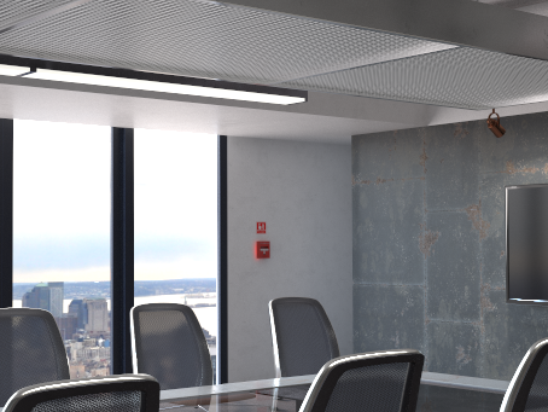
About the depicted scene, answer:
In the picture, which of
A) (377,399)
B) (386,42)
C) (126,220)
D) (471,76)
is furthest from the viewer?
(126,220)

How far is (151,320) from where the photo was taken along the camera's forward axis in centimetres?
579

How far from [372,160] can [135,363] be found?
192 inches

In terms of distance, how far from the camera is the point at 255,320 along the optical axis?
10.6m

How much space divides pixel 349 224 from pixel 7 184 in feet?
12.6

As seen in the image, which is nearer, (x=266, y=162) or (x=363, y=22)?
(x=363, y=22)

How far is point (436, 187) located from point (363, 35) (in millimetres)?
5242

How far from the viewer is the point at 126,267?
31.8ft

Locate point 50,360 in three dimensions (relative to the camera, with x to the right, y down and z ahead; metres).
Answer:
(-1.13, 0.78, 5.42)

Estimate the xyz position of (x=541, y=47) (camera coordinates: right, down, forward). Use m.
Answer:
(1.18, -0.70, 4.72)

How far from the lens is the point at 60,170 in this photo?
9.41 meters

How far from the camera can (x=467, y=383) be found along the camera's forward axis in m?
5.56

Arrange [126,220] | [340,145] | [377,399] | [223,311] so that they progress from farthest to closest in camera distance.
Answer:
[340,145]
[223,311]
[126,220]
[377,399]

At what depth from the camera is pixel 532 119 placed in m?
8.60

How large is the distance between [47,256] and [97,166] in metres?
0.94

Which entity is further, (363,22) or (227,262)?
(227,262)

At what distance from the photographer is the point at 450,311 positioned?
9.24 meters

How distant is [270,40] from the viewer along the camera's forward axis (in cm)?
440

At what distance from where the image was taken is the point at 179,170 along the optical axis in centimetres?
1011

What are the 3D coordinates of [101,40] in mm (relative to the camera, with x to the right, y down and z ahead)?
(-702, -676, 4397)

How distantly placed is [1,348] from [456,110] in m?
5.13

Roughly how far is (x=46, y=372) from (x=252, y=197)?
5374mm

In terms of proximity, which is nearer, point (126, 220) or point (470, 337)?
point (470, 337)
